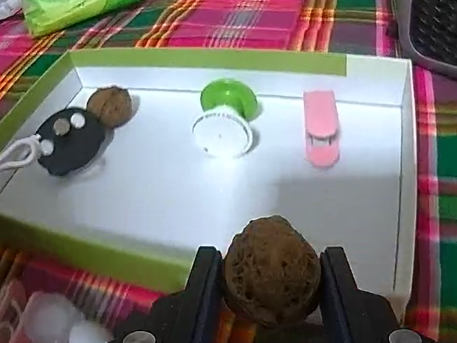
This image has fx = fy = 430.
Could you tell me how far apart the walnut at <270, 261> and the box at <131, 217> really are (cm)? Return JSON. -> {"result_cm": 13.2}
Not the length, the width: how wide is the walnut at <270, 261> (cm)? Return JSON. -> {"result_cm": 2.5}
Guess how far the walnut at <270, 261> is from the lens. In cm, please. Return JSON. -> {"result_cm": 10.3}
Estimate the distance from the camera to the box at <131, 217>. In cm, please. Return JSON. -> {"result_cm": 21.5}
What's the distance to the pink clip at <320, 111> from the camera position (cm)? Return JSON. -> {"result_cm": 22.3}
